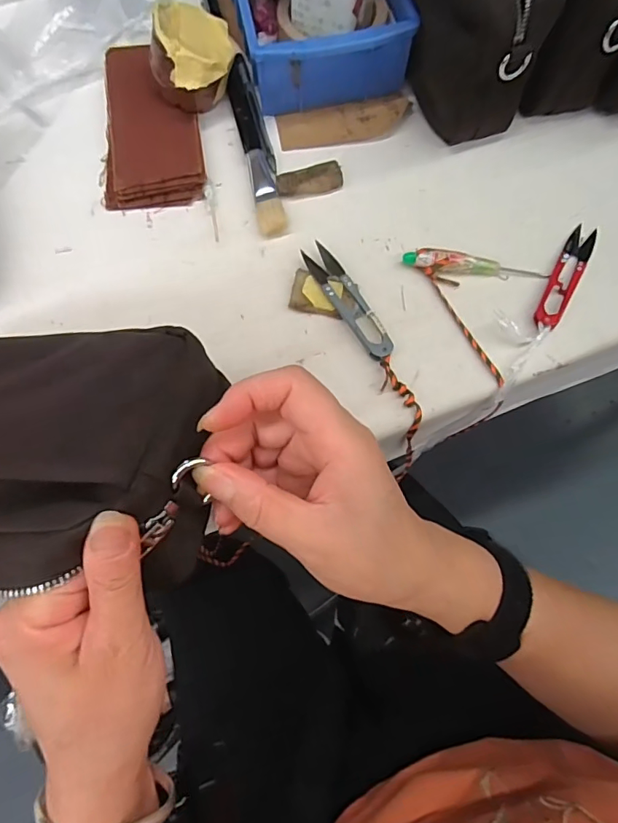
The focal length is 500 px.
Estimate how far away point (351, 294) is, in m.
0.357
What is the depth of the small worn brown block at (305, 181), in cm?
39.7
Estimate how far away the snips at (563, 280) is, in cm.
36.8
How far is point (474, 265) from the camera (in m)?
0.365
